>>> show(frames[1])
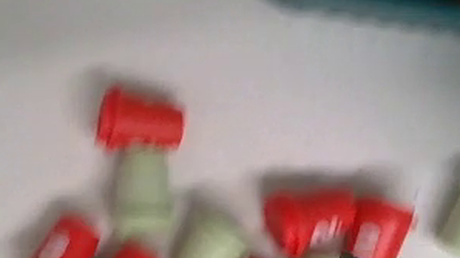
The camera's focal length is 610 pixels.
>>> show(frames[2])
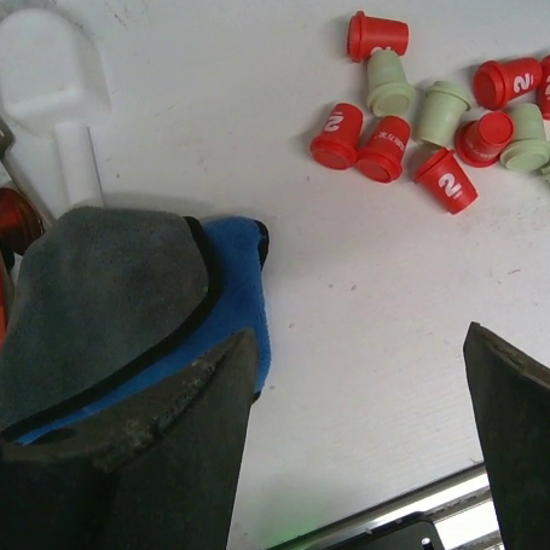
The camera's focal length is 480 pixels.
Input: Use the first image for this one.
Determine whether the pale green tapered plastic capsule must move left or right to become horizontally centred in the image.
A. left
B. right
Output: B
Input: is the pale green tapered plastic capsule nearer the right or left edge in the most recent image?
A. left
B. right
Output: B
